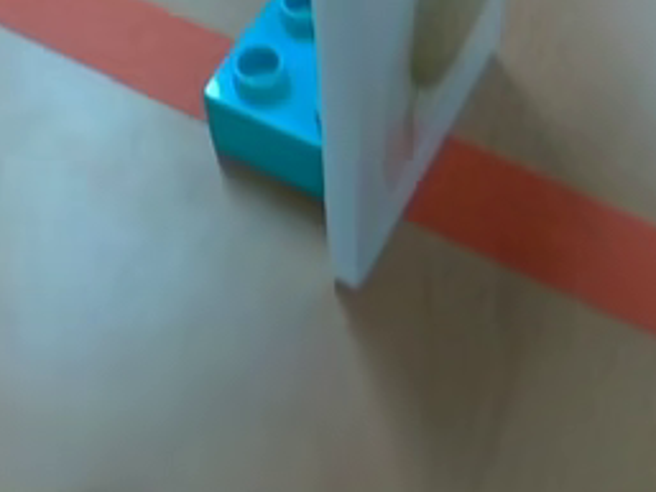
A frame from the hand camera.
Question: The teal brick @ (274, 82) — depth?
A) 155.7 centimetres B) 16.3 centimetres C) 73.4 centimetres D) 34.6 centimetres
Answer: B

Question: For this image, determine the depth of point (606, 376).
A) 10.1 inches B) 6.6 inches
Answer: B

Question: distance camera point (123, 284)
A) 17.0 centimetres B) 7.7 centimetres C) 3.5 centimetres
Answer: A

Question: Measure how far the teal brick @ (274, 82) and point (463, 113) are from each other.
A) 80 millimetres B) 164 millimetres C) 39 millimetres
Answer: C

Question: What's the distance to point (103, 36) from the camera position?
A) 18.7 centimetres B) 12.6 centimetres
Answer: A

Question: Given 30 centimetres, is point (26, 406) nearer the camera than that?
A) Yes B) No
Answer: A

